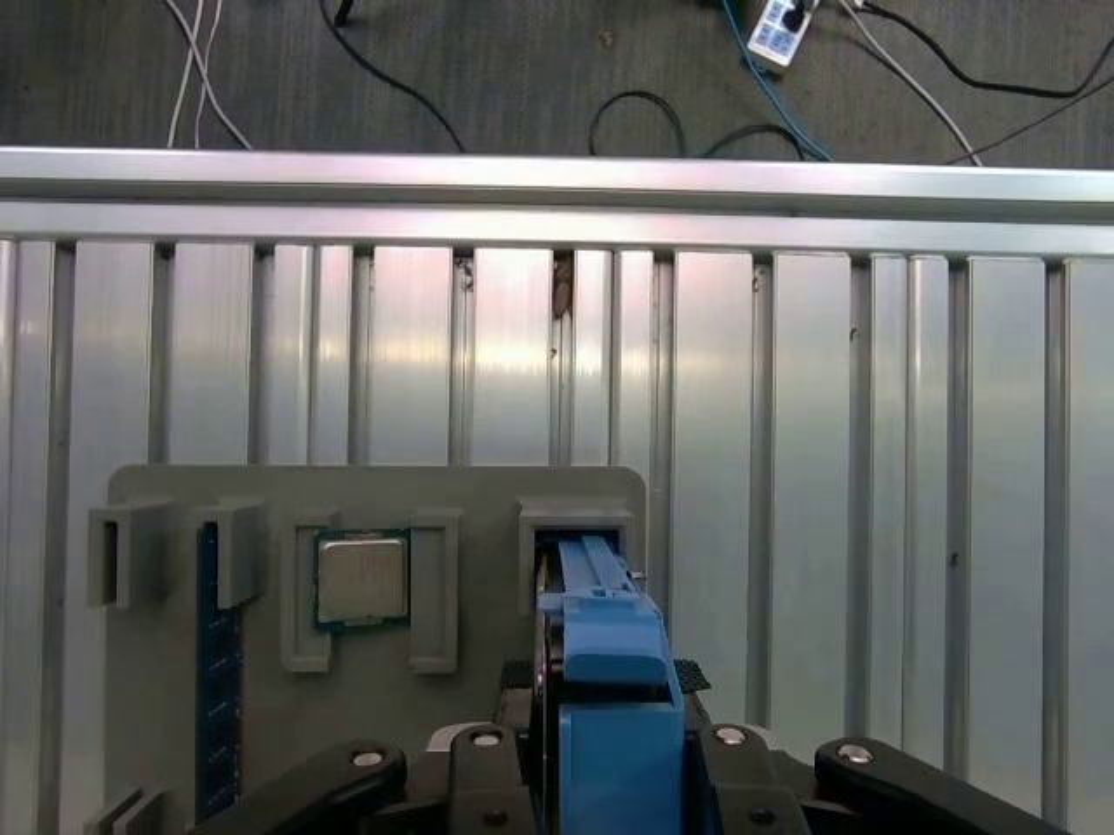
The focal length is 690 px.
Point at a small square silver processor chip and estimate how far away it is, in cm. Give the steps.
Location: (361, 569)
Endpoints: (317, 579), (406, 579)
Size in pixels = 406 − 317 = 89 px
Actual size ≈ 3.2 cm
Depth = focal length × actual size ÷ size in pixels = 690 × 3.2 ÷ 89 = 24.8 cm
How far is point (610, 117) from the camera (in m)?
1.129
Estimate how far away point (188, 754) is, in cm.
26.2
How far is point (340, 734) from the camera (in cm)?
26.2
